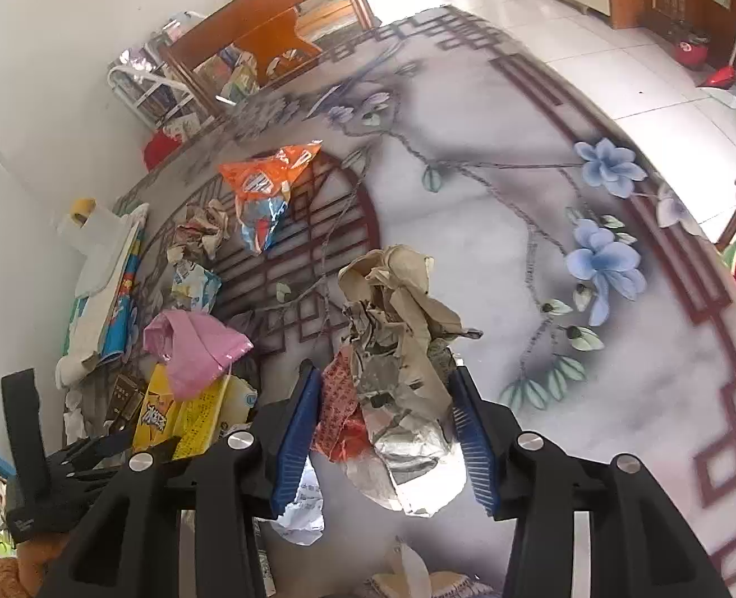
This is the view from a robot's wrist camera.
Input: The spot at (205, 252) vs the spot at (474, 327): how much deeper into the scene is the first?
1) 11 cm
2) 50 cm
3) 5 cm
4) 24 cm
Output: 1)
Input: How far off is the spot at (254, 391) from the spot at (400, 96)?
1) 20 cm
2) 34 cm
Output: 2)
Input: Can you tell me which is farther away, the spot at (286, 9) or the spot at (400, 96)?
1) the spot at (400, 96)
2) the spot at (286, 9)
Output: 2)
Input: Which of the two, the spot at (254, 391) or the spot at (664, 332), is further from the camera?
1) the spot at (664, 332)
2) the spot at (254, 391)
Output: 2)
